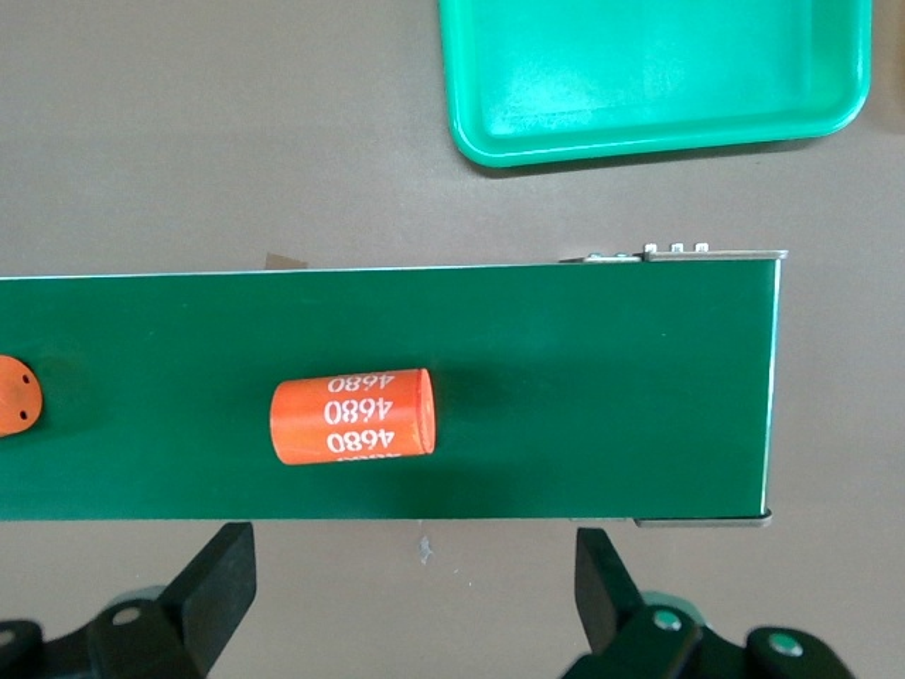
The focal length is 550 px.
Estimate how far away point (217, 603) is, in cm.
12.6
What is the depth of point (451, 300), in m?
0.31
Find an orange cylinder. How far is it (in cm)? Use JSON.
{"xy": [365, 416], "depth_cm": 26.3}
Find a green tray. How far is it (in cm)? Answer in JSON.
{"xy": [570, 78], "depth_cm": 35.2}
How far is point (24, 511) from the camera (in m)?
0.33
